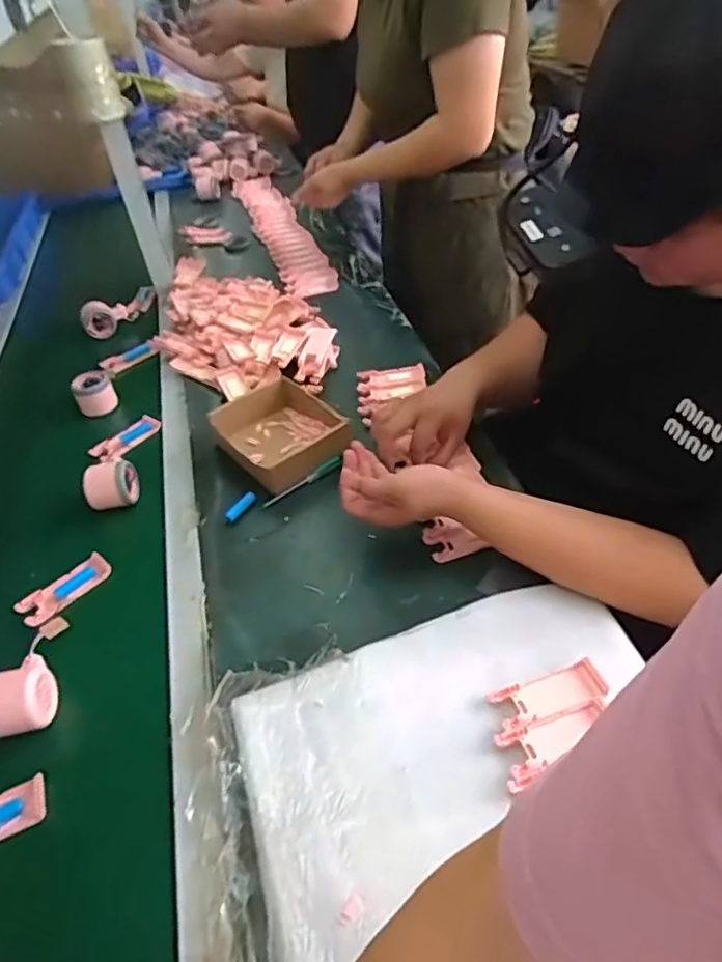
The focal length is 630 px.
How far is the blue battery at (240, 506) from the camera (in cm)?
80.8
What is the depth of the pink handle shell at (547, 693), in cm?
57.2
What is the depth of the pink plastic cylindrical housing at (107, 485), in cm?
83.2
